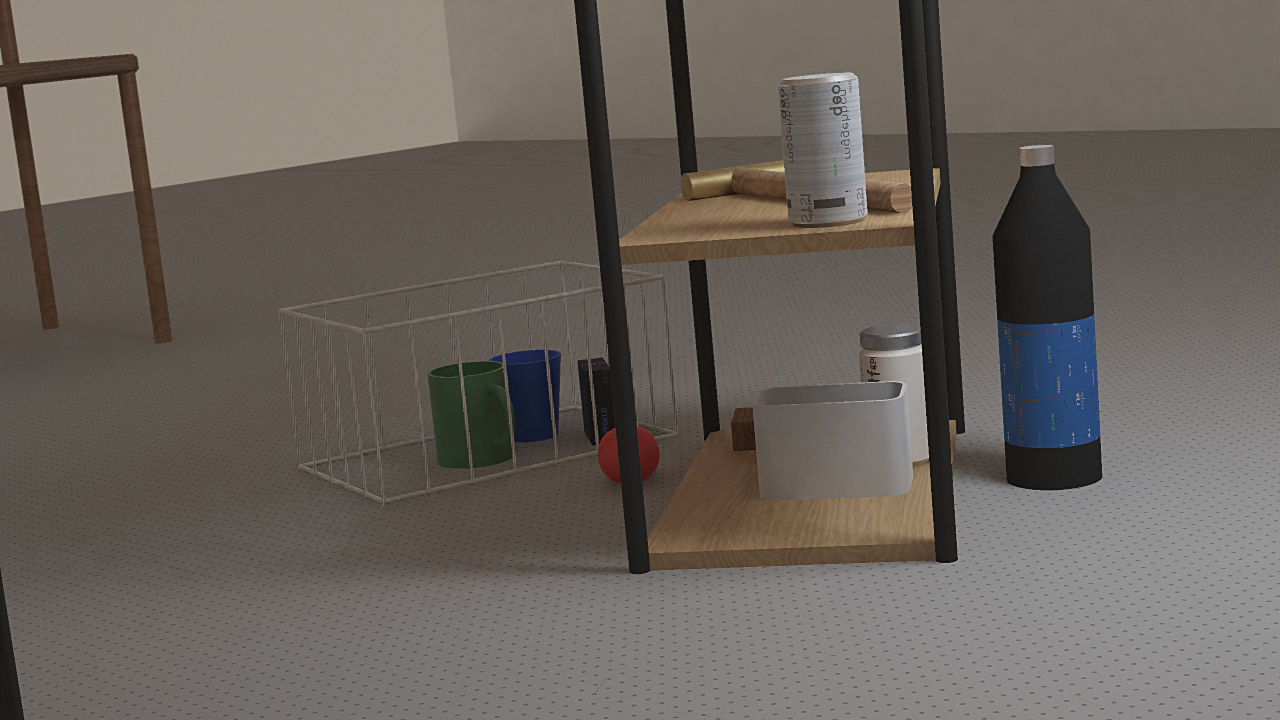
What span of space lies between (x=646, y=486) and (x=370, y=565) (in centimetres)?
31.7

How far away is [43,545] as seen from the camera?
1929mm

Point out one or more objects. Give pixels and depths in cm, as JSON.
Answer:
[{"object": "bin", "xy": [833, 441], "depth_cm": 176.0}, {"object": "mug", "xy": [479, 414], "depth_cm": 207.5}]

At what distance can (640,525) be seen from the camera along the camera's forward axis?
164.2 centimetres

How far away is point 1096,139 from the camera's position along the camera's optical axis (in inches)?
198.29

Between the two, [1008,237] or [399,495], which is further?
[399,495]

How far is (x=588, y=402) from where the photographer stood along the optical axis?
2127 mm

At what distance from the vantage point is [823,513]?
172.5 cm

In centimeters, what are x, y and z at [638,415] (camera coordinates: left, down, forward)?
(0.2, 6.5, 226.6)

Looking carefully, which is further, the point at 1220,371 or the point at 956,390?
the point at 1220,371

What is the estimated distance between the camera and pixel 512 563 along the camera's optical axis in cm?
171.5

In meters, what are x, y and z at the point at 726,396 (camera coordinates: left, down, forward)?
(-0.103, 0.044, 2.325)

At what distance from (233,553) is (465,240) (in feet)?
7.67

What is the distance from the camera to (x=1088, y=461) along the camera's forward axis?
70.41 inches

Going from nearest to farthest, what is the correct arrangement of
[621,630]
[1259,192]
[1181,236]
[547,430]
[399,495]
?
1. [621,630]
2. [399,495]
3. [547,430]
4. [1181,236]
5. [1259,192]

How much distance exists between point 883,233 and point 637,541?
332 millimetres

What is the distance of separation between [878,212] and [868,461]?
23.5 cm

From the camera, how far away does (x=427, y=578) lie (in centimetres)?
169.4
